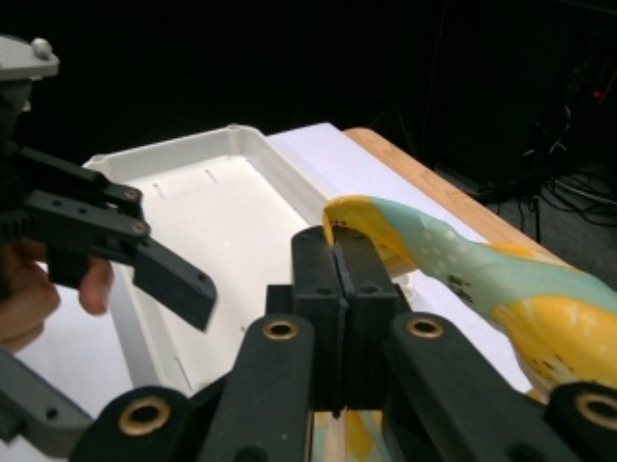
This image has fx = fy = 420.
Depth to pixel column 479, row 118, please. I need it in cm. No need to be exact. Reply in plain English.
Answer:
Roughly 157 cm from the viewpoint.
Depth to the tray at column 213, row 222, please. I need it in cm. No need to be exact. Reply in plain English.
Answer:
Roughly 43 cm from the viewpoint.
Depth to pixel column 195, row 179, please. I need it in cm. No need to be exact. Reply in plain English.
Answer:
Roughly 49 cm from the viewpoint.
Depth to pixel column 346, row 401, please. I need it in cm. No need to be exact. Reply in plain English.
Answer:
Roughly 9 cm from the viewpoint.
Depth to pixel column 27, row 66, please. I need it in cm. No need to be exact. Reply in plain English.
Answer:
Roughly 15 cm from the viewpoint.
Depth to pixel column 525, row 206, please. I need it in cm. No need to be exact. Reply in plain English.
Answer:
Roughly 166 cm from the viewpoint.
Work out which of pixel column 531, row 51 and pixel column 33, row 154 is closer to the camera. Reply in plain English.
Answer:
Pixel column 33, row 154, it seems.
